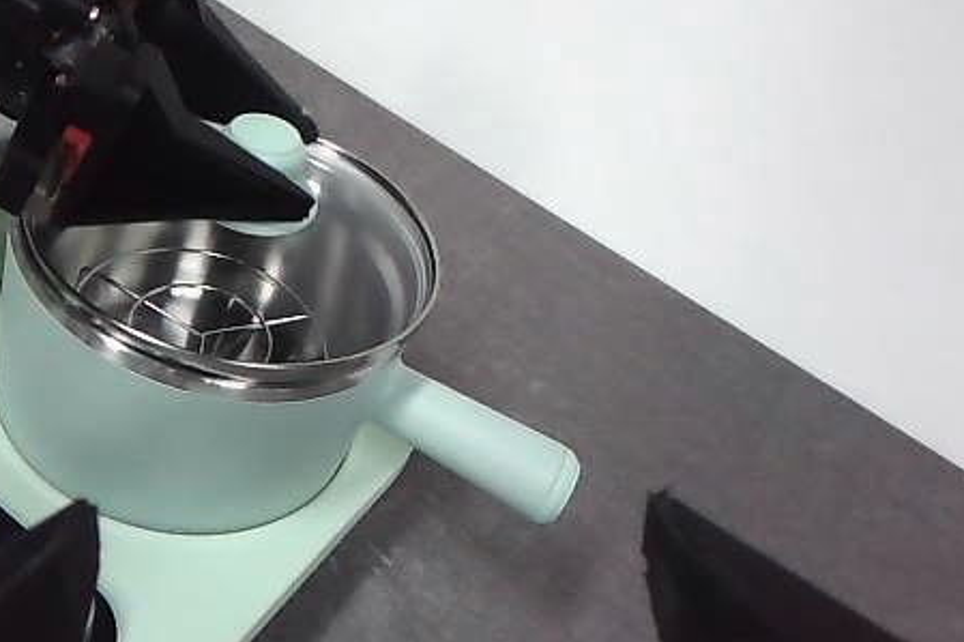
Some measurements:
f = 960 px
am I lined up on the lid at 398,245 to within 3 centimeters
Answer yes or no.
no
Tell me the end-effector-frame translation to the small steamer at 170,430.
left: 6.9 centimeters, then down: 8.8 centimeters, then forward: 18.5 centimeters
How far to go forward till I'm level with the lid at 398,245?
27.3 centimeters
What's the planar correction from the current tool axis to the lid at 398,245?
right: 1.1 centimeters, then down: 5.2 centimeters
